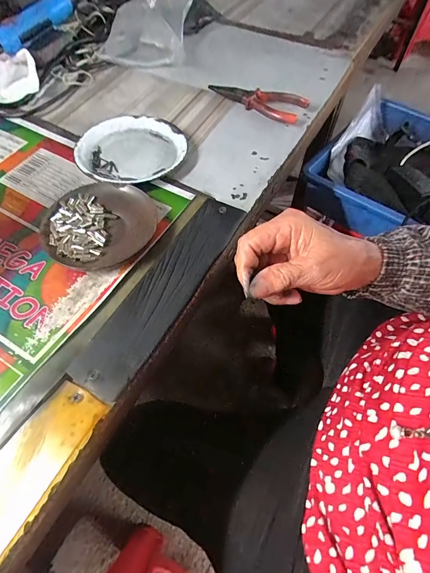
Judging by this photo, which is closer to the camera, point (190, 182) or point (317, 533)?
point (317, 533)

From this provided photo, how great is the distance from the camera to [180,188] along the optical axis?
1.246 feet

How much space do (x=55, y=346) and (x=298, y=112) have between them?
1.411 ft

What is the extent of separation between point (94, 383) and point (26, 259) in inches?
6.30

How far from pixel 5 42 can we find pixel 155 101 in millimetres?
230

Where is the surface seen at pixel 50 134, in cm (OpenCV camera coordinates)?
(-21.9, -20.3, 43.5)

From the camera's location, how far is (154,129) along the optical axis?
1.459ft

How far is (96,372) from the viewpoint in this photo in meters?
0.261

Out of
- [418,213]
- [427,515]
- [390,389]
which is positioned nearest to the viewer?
[427,515]

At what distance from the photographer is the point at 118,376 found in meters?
0.260

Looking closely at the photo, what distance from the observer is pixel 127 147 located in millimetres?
424

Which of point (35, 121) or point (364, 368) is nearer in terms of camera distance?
point (364, 368)

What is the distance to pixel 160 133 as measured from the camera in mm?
443

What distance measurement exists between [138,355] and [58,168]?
0.904 ft

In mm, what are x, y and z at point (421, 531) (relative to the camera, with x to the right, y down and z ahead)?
(128, 152, 202)

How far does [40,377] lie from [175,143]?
32.2 cm

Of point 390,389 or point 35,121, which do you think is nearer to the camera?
point 390,389

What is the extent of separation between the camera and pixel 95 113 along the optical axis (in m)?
0.468

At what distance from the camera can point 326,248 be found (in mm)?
251

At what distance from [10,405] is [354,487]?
11.63 inches

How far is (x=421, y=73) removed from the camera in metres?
1.548

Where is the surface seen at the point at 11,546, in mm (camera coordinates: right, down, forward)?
(-133, 170, 213)

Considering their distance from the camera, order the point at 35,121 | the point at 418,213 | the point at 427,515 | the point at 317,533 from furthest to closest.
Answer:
the point at 418,213
the point at 35,121
the point at 317,533
the point at 427,515
